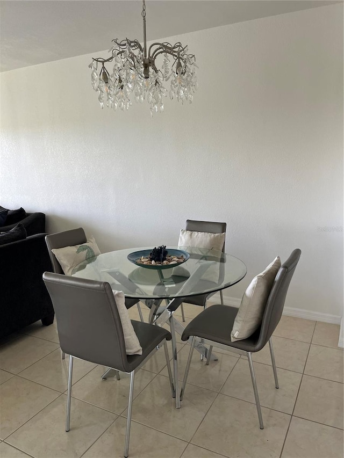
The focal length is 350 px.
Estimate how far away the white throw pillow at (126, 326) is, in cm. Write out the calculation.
Endpoints: (120, 291), (134, 355)
Physical size ≈ 32.6 cm
Apparent size = sqrt((134 - 120)^2 + (355 - 291)^2) = 66 px
Distance from the camera = focal length * physical size / apparent size = 350 * 32.6 / 66 = 172.9 cm
